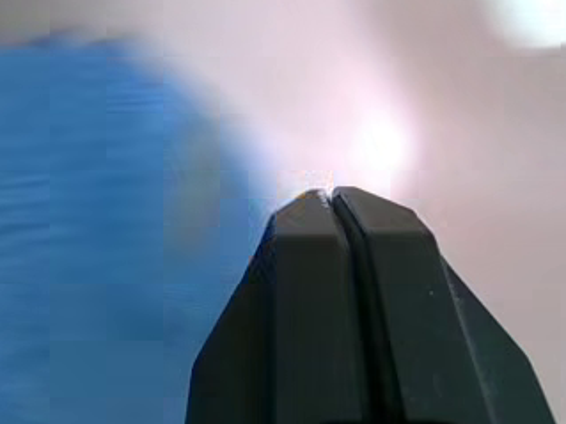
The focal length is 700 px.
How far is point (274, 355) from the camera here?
6.4cm

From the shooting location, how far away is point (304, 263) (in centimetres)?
7.2

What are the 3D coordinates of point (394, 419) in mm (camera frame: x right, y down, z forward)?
(9, 17, 60)

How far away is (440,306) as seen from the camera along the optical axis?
0.069 metres

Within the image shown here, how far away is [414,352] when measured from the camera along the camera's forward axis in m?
0.064

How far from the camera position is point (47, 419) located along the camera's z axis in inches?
4.02

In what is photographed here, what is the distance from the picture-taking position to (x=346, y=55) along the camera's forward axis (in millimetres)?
217

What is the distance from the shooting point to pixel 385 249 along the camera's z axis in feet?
0.242

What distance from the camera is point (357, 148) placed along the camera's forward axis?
0.228 meters

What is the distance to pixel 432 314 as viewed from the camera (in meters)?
0.068
